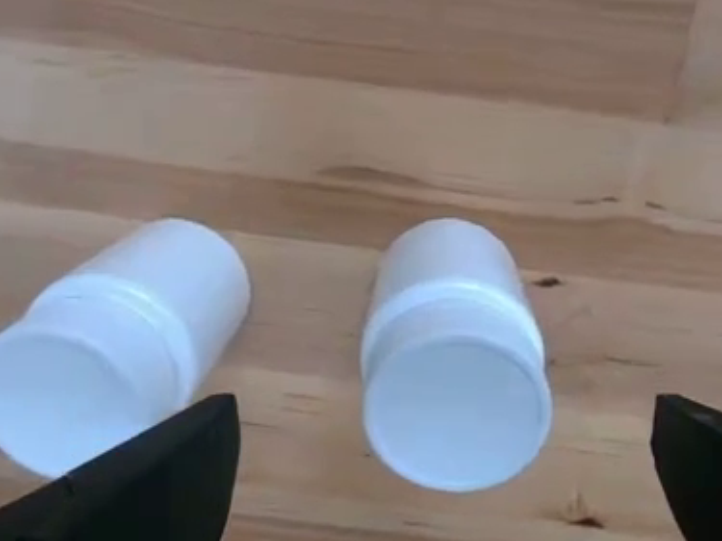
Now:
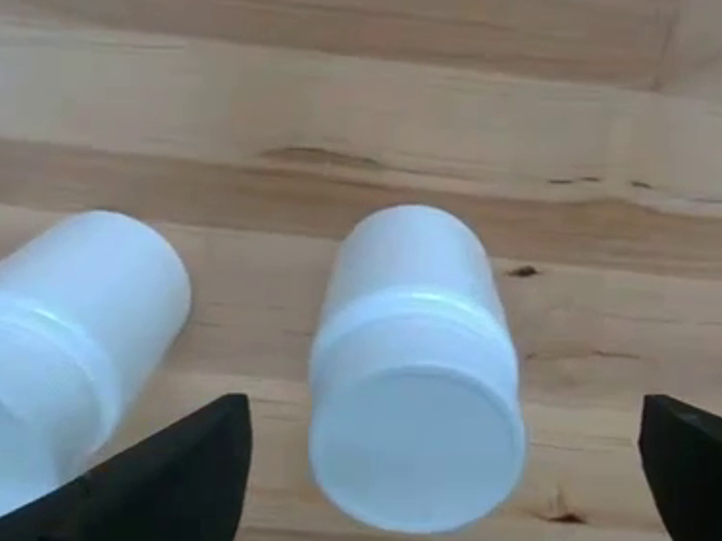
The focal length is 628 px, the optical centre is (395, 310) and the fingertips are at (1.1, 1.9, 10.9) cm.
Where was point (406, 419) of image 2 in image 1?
[448, 383]
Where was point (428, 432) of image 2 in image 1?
[467, 396]
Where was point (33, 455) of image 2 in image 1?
[134, 406]
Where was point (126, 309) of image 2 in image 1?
[201, 298]
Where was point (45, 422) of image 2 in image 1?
[143, 381]
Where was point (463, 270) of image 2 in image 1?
[495, 269]
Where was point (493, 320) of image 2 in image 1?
[522, 309]
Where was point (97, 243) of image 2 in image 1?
[173, 243]
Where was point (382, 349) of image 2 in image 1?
[426, 324]
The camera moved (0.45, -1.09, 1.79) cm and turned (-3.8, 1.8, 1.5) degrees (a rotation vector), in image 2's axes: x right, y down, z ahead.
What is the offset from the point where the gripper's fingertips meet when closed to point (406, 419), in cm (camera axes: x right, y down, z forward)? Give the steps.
In image 1: (448, 383)
Lens distortion: small
Without the rotation = (448, 383) rotated by (3.8, -1.8, -1.5) degrees = (429, 340)
Shift in y = 340 - 419 = -79 px
Pixels from centre = 340 - 310 = 30 px
Depth = (focal length * move down - pixels from centre * move ahead) / shift = (628 * (-1.09) - 30 * 1.79) / (-79) = (-684.52 - 53.7) / (-79) = -738.22 / (-79) = 9.3 cm
Right of the camera = (x - centre x) * depth / focal length = (406 - 395) * 9.3 / 628 = 0.2 cm
Down from the camera = (y - centre y) * depth / focal length = (419 - 310) * 9.3 / 628 = 1.6 cm
Offset = (right, down, depth) - fingertips = (0.2, 1.6, 9.3) - (1.1, 1.9, 10.9) = (-0.9, -0.3, -1.6) cm
Between the fingers? yes
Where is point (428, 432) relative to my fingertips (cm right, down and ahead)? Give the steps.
In image 1: (467, 396)
Lens distortion: small
Without the rotation = (467, 396) rotated by (3.8, -1.8, -1.5) degrees = (448, 352)
Shift in y = 352 - 432 = -80 px
Pixels from centre = 352 - 310 = 42 px
Depth = (focal length * move down - pixels from centre * move ahead) / shift = (628 * (-1.09) - 42 * 1.79) / (-80) = (-684.52 - 75.18) / (-80) = -759.7 / (-80) = 9.5 cm
Right of the camera = (x - centre x) * depth / focal length = (428 - 395) * 9.5 / 628 = 0.5 cm
Down from the camera = (y - centre y) * depth / focal length = (432 - 310) * 9.5 / 628 = 1.8 cm
Offset = (right, down, depth) - fingertips = (0.5, 1.8, 9.5) - (1.1, 1.9, 10.9) = (-0.6, -0.1, -1.4) cm
Between the fingers? yes
